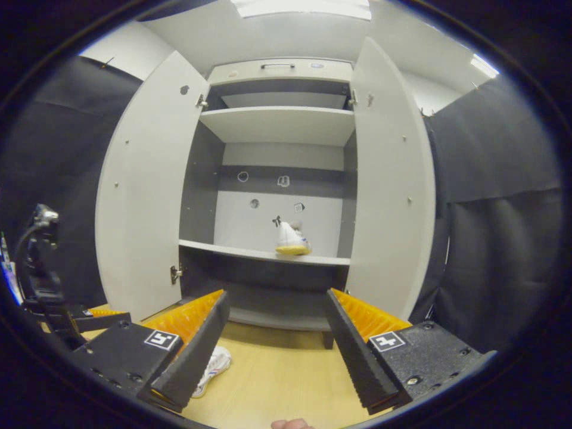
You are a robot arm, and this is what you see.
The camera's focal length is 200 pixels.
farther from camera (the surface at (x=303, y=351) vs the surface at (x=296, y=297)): the surface at (x=296, y=297)
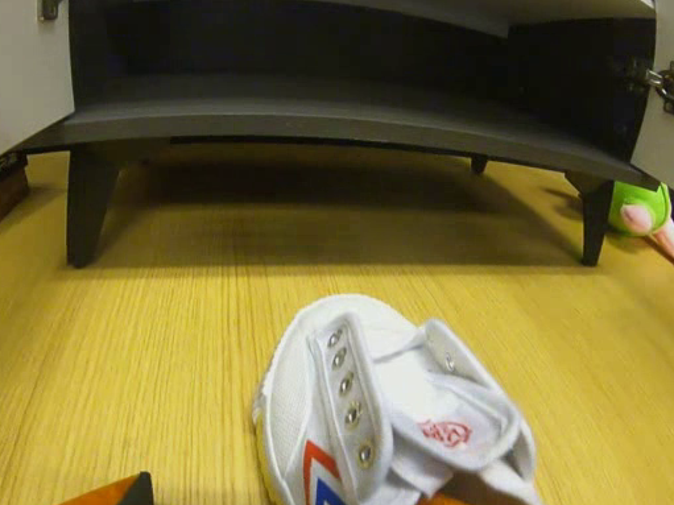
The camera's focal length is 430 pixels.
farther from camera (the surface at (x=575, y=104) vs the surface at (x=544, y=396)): the surface at (x=575, y=104)
